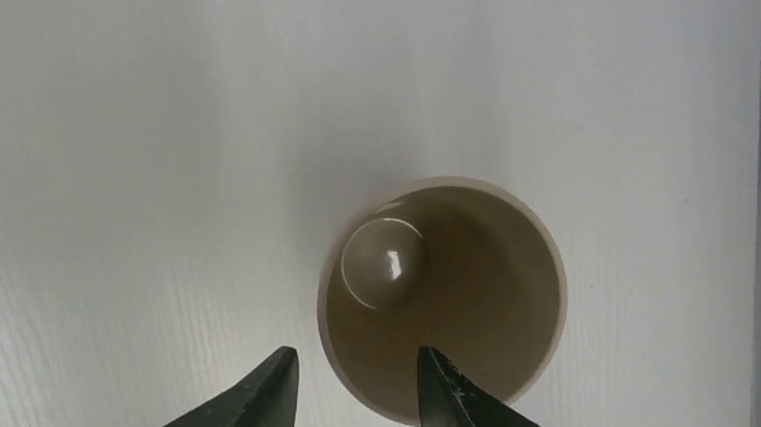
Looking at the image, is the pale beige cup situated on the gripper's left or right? right
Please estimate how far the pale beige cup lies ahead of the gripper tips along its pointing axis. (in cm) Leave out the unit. 7.6
